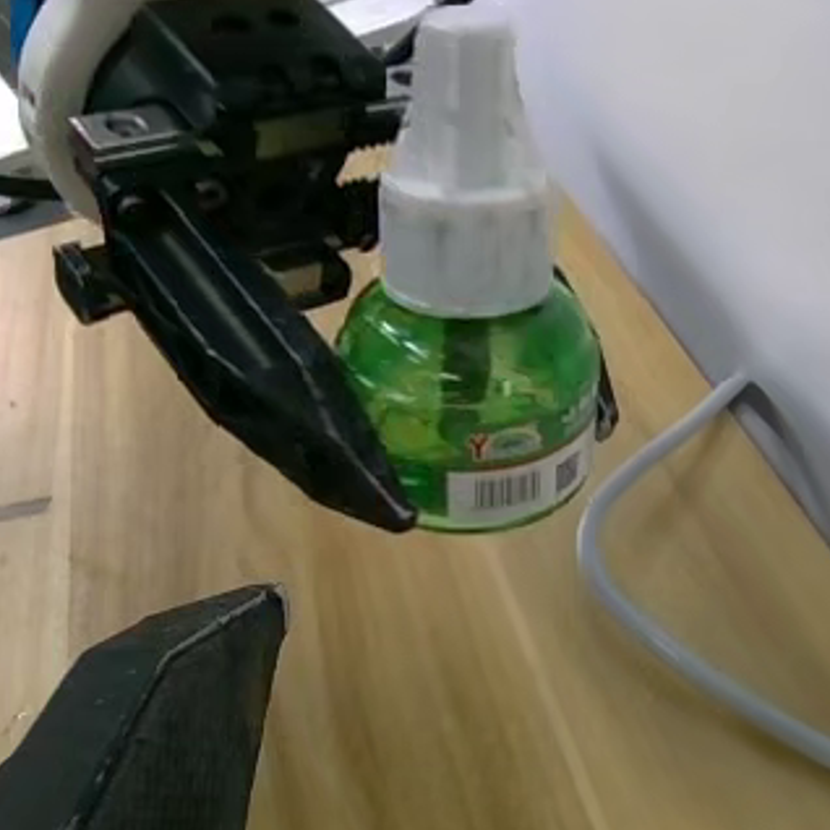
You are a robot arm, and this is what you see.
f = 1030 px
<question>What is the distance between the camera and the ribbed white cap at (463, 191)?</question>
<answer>~146 mm</answer>
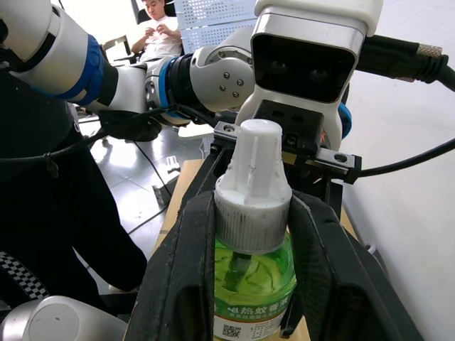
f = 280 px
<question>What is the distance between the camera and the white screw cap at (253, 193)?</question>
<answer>~86 mm</answer>
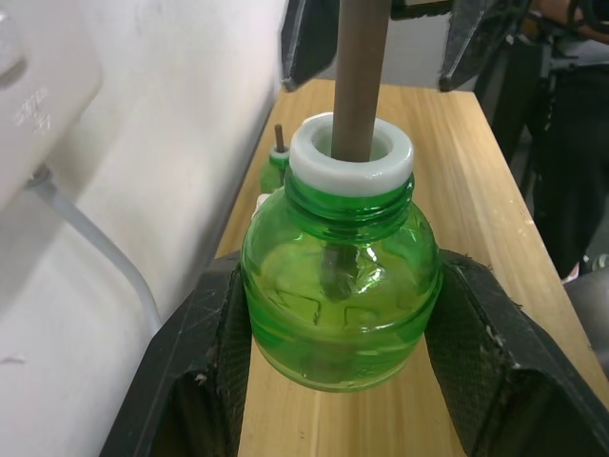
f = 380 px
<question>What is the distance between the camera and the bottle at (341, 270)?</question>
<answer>~70 mm</answer>
